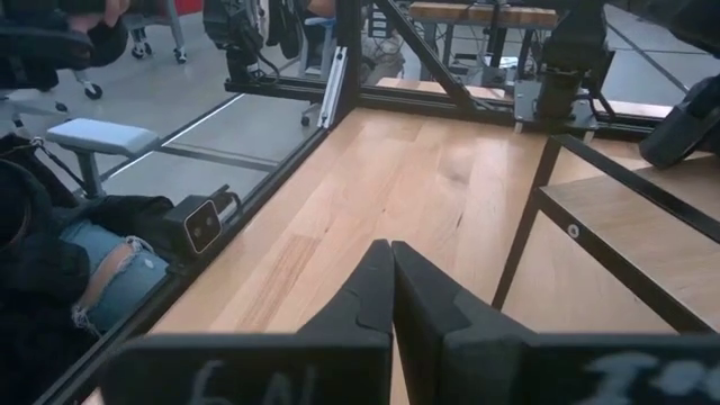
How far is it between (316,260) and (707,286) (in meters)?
0.295

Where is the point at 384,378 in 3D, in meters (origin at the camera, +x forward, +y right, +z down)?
(0.035, 0.002, 0.017)

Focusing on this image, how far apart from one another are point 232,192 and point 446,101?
429 millimetres

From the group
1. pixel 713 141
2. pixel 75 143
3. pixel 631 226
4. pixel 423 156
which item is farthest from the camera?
pixel 75 143

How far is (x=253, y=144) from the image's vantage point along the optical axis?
249.4 centimetres

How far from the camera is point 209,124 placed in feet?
9.153

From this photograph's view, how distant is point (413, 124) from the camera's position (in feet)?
2.103

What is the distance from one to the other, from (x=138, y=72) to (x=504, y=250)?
15.046 ft

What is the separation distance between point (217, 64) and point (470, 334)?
15.025 feet

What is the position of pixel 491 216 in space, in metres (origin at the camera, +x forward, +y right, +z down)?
(0.432, 0.156, 0.019)

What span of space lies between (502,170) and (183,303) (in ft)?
1.407

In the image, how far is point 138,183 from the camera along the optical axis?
212.9 centimetres

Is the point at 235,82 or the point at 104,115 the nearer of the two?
the point at 235,82

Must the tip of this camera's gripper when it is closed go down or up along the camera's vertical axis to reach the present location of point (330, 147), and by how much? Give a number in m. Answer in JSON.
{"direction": "up", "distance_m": 0.102}

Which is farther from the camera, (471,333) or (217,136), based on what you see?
(217,136)

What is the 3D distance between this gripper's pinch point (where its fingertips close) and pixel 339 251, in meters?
0.282

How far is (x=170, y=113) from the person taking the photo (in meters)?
2.992

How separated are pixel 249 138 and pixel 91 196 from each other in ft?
5.657

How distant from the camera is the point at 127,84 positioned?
359.2cm

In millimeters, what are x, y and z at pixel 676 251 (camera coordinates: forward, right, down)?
(170, 150, 24)

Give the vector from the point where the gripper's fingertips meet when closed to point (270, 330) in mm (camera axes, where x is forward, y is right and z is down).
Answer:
(199, -86, 91)

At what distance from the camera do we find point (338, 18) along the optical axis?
0.622 meters

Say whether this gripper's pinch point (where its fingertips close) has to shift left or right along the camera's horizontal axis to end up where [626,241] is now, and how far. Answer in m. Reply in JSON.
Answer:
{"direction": "right", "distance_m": 0.119}

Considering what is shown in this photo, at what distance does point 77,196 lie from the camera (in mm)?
895

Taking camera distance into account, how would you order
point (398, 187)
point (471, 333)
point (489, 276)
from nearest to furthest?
point (471, 333) → point (489, 276) → point (398, 187)

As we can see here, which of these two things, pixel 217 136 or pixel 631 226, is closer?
pixel 631 226

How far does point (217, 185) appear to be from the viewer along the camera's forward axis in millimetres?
2089
